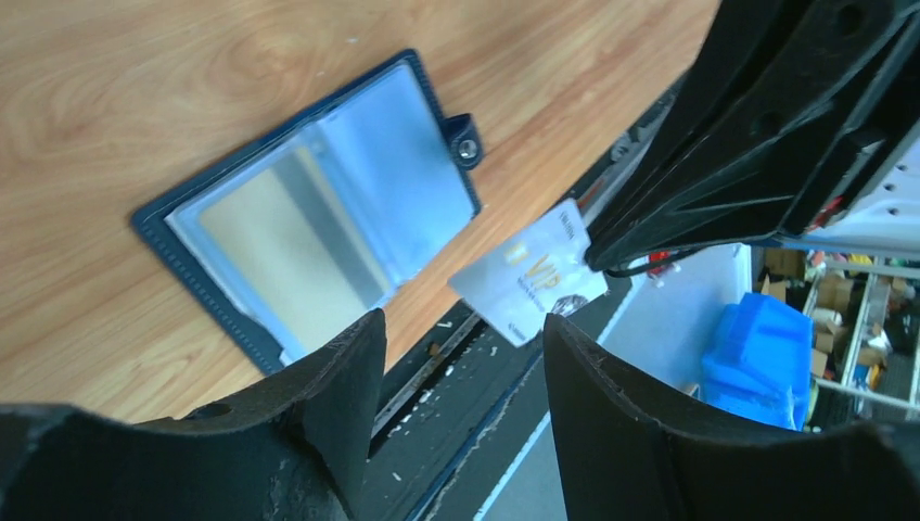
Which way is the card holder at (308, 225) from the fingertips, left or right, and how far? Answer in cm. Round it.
left: 7 cm
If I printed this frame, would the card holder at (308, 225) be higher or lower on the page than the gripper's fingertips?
higher
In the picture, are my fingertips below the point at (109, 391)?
no
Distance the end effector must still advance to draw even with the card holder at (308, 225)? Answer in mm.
approximately 65 mm
